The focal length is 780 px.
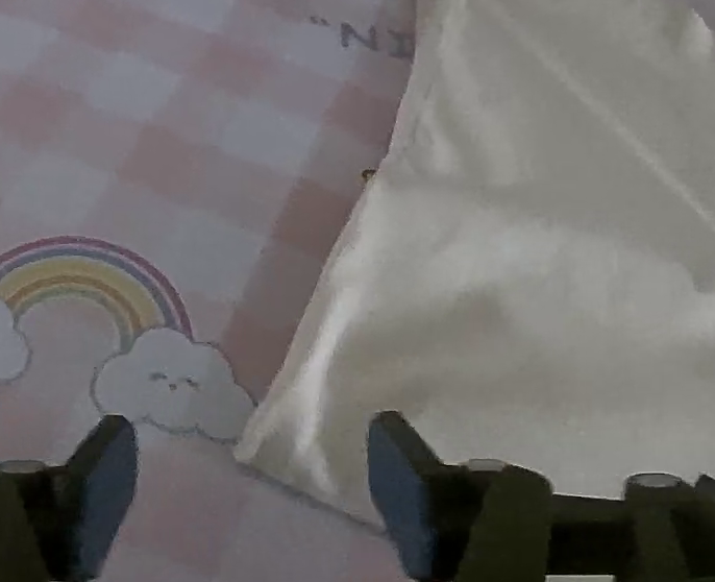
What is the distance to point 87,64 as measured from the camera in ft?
0.829

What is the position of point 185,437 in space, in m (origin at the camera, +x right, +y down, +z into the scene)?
(-0.044, 0.038, 0.194)

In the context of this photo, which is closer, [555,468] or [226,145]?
[555,468]

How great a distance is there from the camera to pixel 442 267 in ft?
0.801

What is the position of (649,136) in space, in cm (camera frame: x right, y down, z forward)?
(12.7, -6.4, 31.2)

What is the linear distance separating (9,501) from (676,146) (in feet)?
0.996

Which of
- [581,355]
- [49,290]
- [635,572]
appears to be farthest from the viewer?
[581,355]

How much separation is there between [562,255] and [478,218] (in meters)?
0.032

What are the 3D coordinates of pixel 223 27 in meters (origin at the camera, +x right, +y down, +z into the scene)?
(-0.050, -0.100, 0.280)

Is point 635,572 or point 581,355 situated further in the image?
point 581,355

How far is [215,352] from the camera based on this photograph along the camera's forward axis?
0.209 meters

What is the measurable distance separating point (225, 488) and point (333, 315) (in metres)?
0.058

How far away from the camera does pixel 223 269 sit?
223mm

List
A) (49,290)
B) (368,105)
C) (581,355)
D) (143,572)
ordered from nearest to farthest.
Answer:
(143,572), (49,290), (581,355), (368,105)

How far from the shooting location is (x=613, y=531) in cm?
9.0

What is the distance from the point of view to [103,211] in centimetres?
22.3

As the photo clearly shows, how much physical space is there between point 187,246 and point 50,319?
4.6 centimetres

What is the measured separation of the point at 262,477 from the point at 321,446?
0.017 metres

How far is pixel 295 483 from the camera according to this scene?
0.193 m

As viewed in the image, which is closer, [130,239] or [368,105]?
[130,239]

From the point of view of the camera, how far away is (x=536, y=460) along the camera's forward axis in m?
0.215

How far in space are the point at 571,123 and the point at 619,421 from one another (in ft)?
0.422

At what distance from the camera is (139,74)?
0.256m
